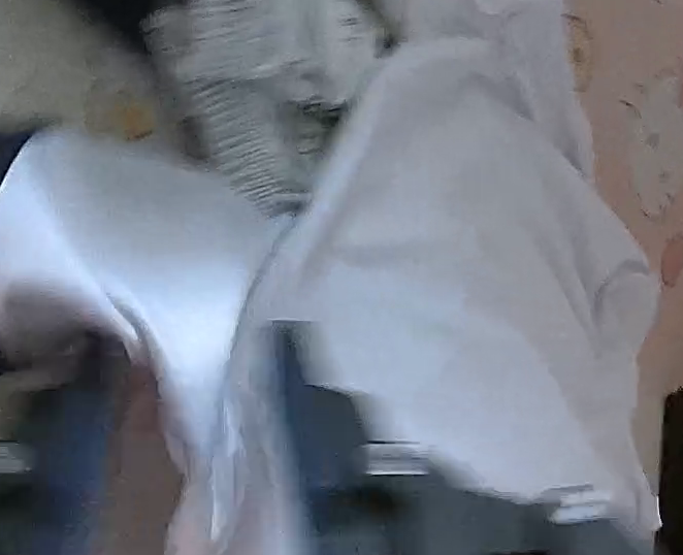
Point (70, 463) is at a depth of 7 centimetres.
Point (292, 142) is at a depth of 18 centimetres.
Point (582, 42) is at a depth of 50 centimetres.
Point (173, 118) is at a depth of 19 centimetres.
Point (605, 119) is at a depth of 55 centimetres.
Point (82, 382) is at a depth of 9 centimetres.
